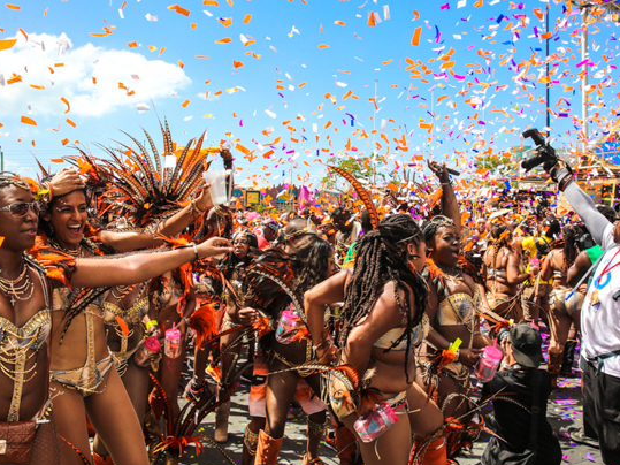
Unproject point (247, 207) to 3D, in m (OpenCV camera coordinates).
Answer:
(-1.81, -0.73, 14.69)

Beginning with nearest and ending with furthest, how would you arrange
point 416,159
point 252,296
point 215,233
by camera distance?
point 252,296
point 215,233
point 416,159

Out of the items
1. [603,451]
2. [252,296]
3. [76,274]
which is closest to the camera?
[76,274]

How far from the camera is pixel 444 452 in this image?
10.8 ft

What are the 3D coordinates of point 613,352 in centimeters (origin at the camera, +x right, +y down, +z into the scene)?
(194, 77, 323)

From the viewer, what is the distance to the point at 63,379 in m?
2.71

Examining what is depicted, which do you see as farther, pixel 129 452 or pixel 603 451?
pixel 603 451

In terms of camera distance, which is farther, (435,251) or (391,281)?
(435,251)

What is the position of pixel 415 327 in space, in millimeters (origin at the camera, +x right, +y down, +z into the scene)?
(591, 529, 2829)

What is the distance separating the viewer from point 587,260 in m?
6.04

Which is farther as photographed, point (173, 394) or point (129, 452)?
point (173, 394)

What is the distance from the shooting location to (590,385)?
11.2 ft

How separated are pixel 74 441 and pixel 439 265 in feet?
9.13

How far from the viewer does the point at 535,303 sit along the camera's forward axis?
745cm

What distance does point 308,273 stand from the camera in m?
3.88

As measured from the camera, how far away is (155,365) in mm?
4086

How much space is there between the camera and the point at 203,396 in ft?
13.6

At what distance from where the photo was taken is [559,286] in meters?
7.01

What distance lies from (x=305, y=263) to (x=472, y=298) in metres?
1.29

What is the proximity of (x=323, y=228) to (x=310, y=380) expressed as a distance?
17.9 ft

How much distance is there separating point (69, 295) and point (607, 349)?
3.28 m

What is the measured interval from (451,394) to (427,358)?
31 cm

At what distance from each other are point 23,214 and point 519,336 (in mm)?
3278
